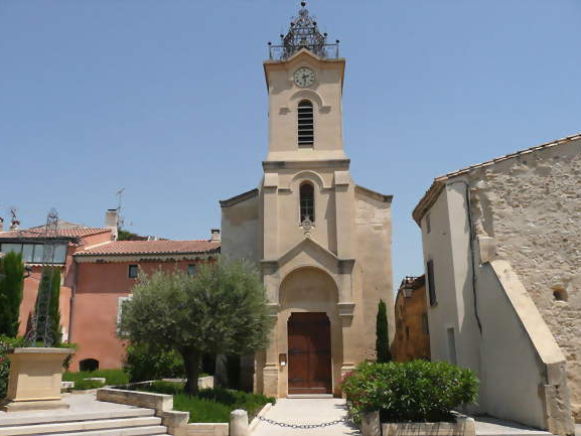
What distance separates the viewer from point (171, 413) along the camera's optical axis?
43.7 ft

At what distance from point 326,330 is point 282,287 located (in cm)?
259

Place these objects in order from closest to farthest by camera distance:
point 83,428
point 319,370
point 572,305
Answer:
point 83,428 → point 572,305 → point 319,370

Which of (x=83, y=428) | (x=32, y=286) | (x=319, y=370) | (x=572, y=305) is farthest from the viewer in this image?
(x=32, y=286)

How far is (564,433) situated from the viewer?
11877 mm

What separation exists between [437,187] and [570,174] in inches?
157

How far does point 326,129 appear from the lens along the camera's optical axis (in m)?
24.7

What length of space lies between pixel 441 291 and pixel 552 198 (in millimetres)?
4608

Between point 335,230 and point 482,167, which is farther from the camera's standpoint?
point 335,230

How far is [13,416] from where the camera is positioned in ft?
40.7

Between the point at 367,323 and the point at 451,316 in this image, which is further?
the point at 367,323

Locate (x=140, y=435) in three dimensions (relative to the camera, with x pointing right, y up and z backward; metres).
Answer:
(-3.64, -5.27, -12.69)

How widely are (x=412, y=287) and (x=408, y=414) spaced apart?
11299 millimetres

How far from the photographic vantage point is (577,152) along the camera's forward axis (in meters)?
16.0

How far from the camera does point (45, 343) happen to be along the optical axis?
14.8 m

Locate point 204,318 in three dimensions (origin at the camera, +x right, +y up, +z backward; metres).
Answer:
(-2.65, -3.12, -16.21)

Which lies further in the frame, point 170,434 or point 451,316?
point 451,316

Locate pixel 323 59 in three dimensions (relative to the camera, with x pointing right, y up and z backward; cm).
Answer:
(161, 765, -2534)

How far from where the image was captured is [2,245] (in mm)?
31032

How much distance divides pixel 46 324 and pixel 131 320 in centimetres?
284

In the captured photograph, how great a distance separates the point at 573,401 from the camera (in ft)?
46.3

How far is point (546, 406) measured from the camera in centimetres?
1206

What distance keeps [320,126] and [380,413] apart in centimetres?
1513
